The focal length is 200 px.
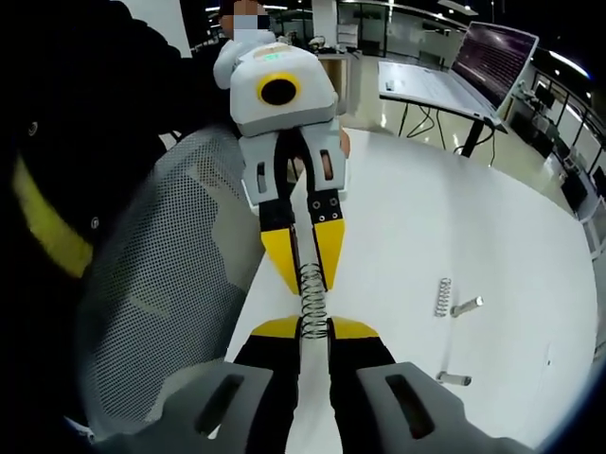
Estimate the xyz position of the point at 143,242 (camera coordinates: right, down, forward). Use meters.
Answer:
(-0.175, 0.012, 0.156)

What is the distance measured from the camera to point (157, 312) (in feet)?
0.525

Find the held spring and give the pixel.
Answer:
(312, 300)

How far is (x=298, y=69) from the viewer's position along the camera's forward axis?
0.088 metres

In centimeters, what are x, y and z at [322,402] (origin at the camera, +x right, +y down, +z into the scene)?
(1.3, 19.1, 16.4)

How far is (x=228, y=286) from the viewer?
0.256 meters

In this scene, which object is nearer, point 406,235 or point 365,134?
point 406,235

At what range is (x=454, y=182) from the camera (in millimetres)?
323

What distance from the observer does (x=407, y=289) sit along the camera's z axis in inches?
8.97

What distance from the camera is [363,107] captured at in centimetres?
208.6

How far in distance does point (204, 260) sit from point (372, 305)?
0.700 feet

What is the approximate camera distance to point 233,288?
263 millimetres

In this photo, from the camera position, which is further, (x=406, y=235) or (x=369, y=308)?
(x=406, y=235)

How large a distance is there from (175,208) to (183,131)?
100 mm

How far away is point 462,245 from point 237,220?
1.123ft

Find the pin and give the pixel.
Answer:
(466,305)

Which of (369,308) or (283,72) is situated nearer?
(283,72)

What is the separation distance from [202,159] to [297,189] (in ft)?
0.563

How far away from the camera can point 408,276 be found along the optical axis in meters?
0.237
